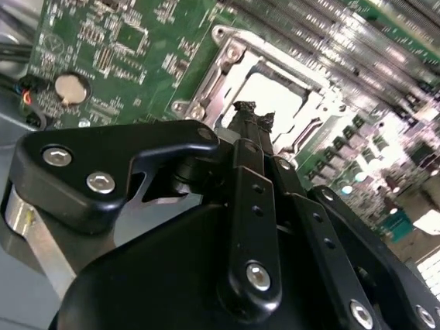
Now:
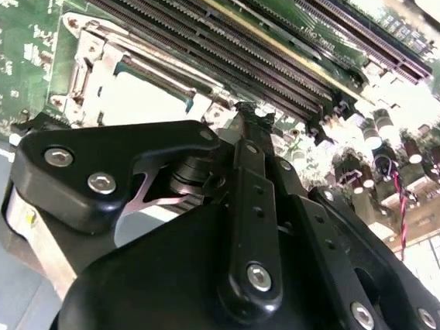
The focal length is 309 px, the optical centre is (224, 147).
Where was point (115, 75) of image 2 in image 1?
[247, 77]
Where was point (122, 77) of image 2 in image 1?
[253, 78]
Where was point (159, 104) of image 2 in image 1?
[279, 102]
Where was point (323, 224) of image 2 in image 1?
on the gripper
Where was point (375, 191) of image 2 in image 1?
out of view
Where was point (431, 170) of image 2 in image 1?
out of view
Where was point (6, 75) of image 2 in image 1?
[137, 84]
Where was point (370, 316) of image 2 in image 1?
on the gripper
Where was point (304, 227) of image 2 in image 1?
on the gripper
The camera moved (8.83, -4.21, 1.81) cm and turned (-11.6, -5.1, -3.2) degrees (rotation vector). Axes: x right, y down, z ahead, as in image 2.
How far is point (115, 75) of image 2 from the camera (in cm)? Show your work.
In image 1: (247, 77)
Lens distortion: small
Without the rotation = (247, 77) rotated by (11.6, 5.1, 3.2) degrees = (284, 8)
Disparity in x = 284 - 115 = 169 px
Pixels from centre = 284 - 224 = 60 px
Depth = (focal length * move right - pixels from centre * move ahead) / disparity = (309 * 8.83 - 60 * 1.81) / 169 = (2728.47 - 108.6) / 169 = 2619.87 / 169 = 15.5 cm
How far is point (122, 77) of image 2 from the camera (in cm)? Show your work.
In image 1: (253, 78)
Lens distortion: small
Without the rotation = (253, 78) rotated by (11.6, 5.1, 3.2) degrees = (290, 9)
Disparity in x = 290 - 122 = 168 px
Pixels from centre = 290 - 224 = 66 px
Depth = (focal length * move right - pixels from centre * move ahead) / disparity = (309 * 8.83 - 66 * 1.81) / 168 = (2728.47 - 119.46) / 168 = 2609.01 / 168 = 15.5 cm
